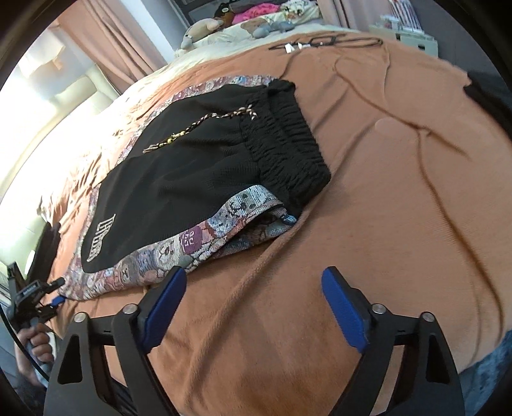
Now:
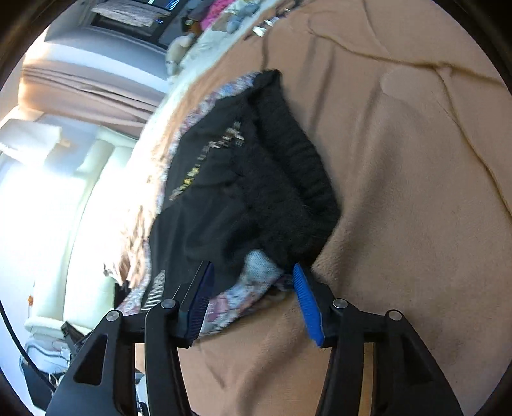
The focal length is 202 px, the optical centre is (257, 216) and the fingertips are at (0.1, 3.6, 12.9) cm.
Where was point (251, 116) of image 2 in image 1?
[265, 103]
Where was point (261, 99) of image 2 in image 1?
[276, 97]
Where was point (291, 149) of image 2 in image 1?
[295, 136]
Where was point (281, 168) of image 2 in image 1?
[291, 141]
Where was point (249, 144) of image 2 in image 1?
[262, 120]
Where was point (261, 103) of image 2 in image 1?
[275, 99]
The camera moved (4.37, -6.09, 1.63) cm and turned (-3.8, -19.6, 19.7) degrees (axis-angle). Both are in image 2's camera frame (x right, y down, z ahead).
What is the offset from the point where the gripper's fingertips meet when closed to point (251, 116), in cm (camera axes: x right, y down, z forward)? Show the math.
Match in image 1: (265, 103)
Lens distortion: too large to triangulate
Estimated depth ≈ 21.4 cm
Right of the camera ≈ -0.8 cm
Down from the camera ≈ -11.7 cm
Offset = (right, down, depth) - fingertips = (-0.8, -11.7, 21.4) - (0.1, 3.6, 12.9) = (-0.9, -15.3, 8.5) cm
Between the fingers? no
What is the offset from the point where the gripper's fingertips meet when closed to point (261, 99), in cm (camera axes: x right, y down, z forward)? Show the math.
Match in image 1: (276, 97)
Lens distortion: too large to triangulate
Estimated depth ≈ 22.1 cm
Right of the camera ≈ 0.5 cm
Down from the camera ≈ -14.6 cm
Offset = (right, down, depth) - fingertips = (0.5, -14.6, 22.1) - (0.1, 3.6, 12.9) = (0.4, -18.2, 9.2) cm
Between the fingers? no
